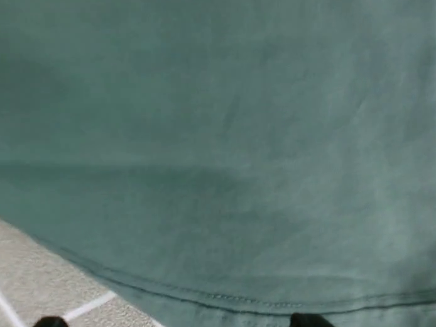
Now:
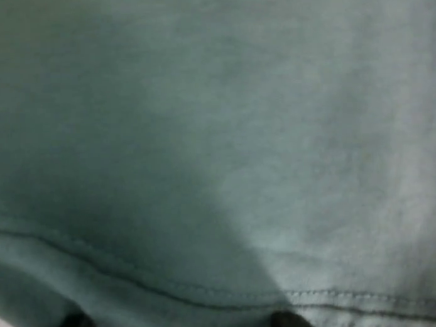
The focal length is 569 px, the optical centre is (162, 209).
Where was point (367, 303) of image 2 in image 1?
[387, 301]
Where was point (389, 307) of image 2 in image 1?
[400, 300]
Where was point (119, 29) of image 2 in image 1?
[218, 170]
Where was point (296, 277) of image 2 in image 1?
[336, 289]
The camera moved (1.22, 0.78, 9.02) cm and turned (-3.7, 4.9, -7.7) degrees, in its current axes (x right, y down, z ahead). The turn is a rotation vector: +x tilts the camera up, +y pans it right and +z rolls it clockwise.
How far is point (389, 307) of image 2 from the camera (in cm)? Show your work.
Same point in image 1: (400, 300)
Lens distortion: small
Corrected for the turn = (400, 300) rotated by (3.7, -4.9, 7.7) degrees = (332, 287)
Disparity in x = 332 - 389 = -57 px
Pixels from centre = 332 - 162 = 170 px
Depth = (focal length * move right - pixels from centre * move ahead) / disparity = (569 * 1.22 - 170 * 9.02) / (-57) = (694.18 - 1533.4) / (-57) = -839.22 / (-57) = 14.7 cm
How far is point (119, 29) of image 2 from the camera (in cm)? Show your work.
Same point in image 1: (218, 170)
Lens distortion: small
Corrected for the turn = (218, 170) rotated by (3.7, -4.9, 7.7) degrees = (177, 138)
Disparity in y = 138 - 29 = 109 px
Pixels from centre = 138 - 209 = -71 px
Depth = (focal length * move down - pixels from centre * move ahead) / disparity = (569 * 0.78 - (-71) * 9.02) / 109 = (443.82 - (-640.42)) / 109 = 1084.24 / 109 = 9.9 cm
